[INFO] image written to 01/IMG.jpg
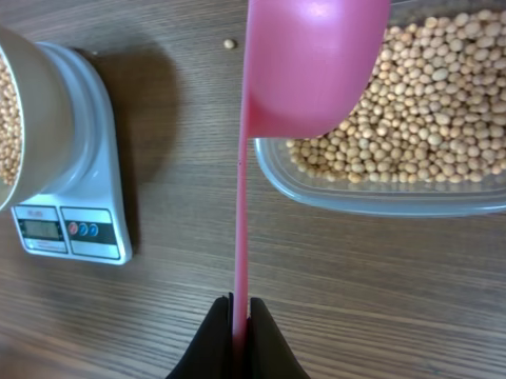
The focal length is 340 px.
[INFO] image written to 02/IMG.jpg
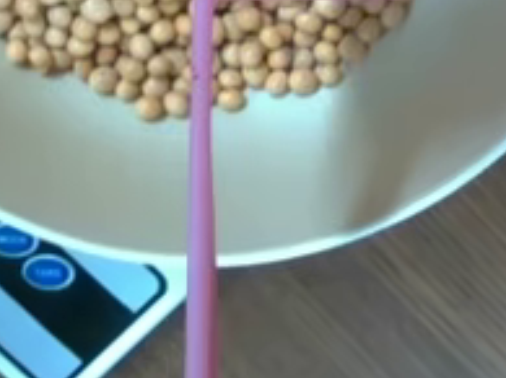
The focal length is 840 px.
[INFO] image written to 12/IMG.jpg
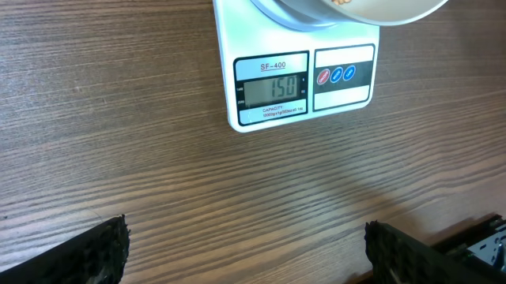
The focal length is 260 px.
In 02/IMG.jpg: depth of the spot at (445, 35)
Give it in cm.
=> 19.4 cm
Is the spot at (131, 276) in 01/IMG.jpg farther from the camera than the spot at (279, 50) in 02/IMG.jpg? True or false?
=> True
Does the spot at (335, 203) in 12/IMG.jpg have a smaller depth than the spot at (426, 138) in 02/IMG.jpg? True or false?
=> False
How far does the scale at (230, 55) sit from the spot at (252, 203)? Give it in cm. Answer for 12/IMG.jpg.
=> 14.3 cm
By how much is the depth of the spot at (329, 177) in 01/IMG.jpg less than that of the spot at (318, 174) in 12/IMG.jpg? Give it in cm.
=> 5.9 cm
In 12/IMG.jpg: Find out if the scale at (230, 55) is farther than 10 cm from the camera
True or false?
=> True
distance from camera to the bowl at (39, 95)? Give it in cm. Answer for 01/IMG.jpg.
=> 24.3 cm
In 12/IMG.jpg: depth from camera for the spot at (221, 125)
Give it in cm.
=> 22.4 cm
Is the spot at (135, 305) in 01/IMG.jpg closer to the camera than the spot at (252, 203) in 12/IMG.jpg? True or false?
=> False
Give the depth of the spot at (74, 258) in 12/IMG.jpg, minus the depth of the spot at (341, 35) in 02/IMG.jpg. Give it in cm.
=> -14.0 cm
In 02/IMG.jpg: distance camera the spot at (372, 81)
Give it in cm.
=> 20.4 cm
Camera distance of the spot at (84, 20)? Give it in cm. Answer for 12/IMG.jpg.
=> 17.1 cm
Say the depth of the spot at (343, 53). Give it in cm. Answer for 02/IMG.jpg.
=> 20.9 cm
